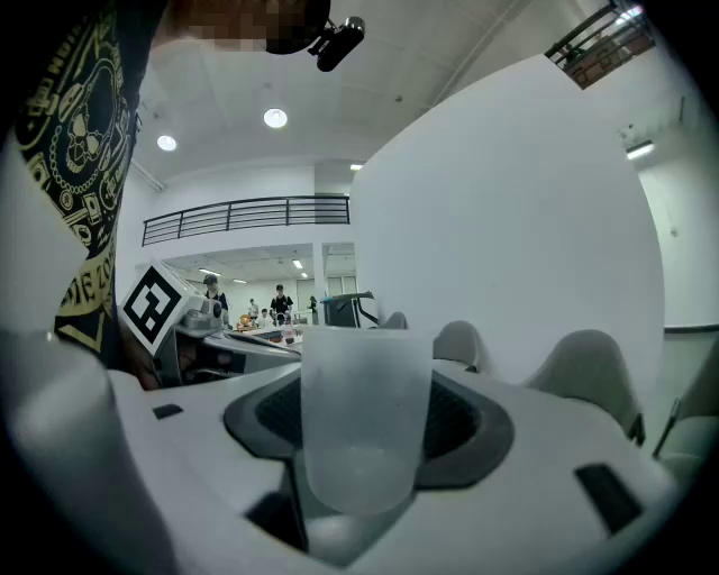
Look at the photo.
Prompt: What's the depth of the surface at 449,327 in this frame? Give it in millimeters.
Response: approx. 1083 mm

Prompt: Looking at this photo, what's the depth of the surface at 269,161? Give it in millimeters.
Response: approx. 3768 mm

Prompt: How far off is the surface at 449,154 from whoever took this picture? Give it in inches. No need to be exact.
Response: approx. 37 in

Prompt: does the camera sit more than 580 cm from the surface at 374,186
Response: nope

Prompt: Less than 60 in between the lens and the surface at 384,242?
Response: nope

